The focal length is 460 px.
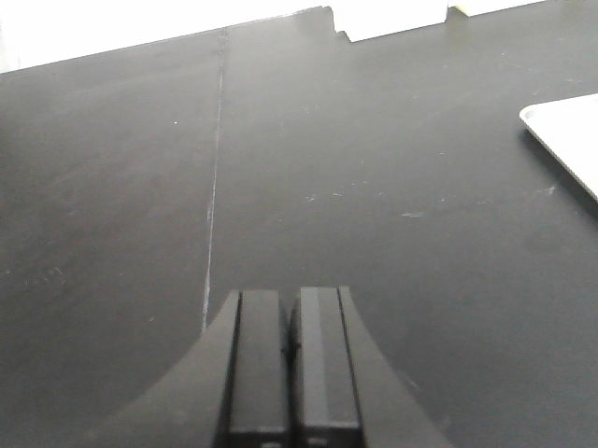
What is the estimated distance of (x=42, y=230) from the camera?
0.398 metres

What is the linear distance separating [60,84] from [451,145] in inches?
22.74

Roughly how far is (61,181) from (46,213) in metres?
0.052

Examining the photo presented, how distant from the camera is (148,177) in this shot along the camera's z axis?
1.428ft

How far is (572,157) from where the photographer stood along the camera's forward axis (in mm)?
340

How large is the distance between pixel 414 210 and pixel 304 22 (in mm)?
483

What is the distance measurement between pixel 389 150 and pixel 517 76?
17.4 cm

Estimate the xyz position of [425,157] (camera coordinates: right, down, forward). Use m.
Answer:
(0.112, -0.040, 0.380)

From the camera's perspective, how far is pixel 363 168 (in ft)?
1.261

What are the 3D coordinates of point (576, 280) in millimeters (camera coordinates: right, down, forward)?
(162, 43, 264)

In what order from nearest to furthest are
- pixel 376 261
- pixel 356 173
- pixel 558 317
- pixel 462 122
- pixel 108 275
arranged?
pixel 558 317
pixel 376 261
pixel 108 275
pixel 356 173
pixel 462 122

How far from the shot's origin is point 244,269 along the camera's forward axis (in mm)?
318

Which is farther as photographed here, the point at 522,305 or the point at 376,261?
the point at 376,261

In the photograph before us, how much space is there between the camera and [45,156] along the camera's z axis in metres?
0.510

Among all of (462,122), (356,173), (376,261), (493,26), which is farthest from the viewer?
(493,26)

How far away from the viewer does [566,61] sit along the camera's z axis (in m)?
0.468

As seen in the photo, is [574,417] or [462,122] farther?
[462,122]

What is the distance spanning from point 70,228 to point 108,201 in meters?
0.040

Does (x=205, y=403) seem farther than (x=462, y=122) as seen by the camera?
No

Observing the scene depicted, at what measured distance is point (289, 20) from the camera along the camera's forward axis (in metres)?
0.739

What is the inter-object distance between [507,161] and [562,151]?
0.037 m

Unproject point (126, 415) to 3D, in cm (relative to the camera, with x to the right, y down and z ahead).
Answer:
(-2.4, 3.1, 6.9)

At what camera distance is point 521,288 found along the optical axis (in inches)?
10.47
